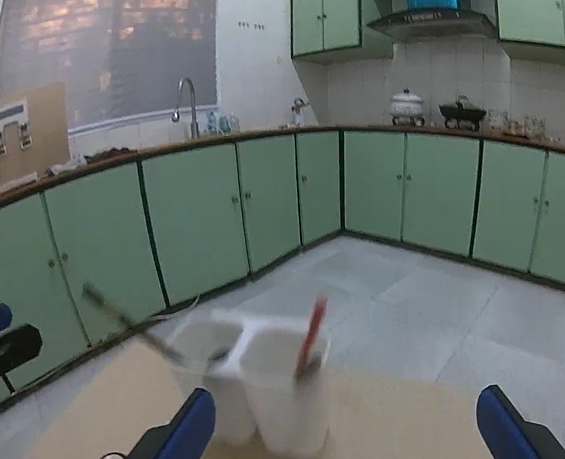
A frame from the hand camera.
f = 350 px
how far is it the spot at <547, 99> to the spot at <110, 111>
[A] 5.53 meters
[B] 2.59 meters
=> [B]
Not the pixel distance, the real one: how far is the spot at <528, 165> from the spot at <179, 123>?
[A] 1.97 meters
[B] 0.25 meters
[C] 0.49 meters
[D] 0.98 meters
=> [A]
How far off is the spot at <115, 101> from whoever took this picture?
[A] 2.89 meters
[B] 1.68 meters
=> [B]
Determine whether the spot at <358, 194> or the spot at <110, 111> is closer to the camera.
[A] the spot at <110, 111>
[B] the spot at <358, 194>
=> [A]
Distance, the spot at <476, 184> to the spot at <358, 194>?
[A] 0.81 meters
[B] 4.35 meters
[C] 1.42 meters
[D] 2.48 meters
=> [A]
